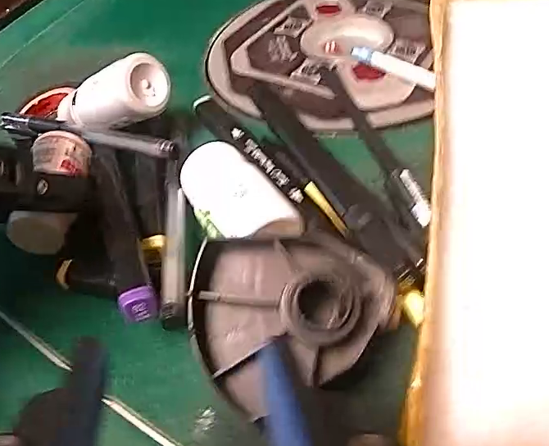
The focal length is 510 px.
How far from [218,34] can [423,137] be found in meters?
0.180

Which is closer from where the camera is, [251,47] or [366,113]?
[366,113]

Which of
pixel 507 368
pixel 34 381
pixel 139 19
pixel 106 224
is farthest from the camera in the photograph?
pixel 139 19

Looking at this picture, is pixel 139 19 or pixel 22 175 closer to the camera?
pixel 22 175

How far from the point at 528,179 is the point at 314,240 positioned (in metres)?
0.103

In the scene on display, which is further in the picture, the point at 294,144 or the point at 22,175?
the point at 294,144

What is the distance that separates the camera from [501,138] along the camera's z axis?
21.0 cm

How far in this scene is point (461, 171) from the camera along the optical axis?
203mm

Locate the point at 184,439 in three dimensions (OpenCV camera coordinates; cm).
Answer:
(-2.9, 7.5, 16.2)

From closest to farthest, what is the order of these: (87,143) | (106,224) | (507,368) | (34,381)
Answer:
(507,368) < (34,381) < (106,224) < (87,143)

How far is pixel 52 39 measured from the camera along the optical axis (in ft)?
1.324

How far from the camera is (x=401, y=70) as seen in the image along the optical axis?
27.9 centimetres

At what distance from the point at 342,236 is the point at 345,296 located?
42 millimetres

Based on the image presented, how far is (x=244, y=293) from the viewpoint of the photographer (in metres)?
0.160

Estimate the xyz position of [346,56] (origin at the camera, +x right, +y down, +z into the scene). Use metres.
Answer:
(0.046, -0.100, 0.296)

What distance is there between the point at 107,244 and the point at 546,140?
0.203 m

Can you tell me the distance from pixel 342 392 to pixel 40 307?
137 millimetres

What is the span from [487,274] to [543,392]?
49mm

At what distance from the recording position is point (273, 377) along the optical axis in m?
0.103

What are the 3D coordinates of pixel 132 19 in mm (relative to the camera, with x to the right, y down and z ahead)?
(-117, -175, 394)

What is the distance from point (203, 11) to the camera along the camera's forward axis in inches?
14.83

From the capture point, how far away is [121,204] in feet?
0.716

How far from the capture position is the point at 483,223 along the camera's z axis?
0.188 m
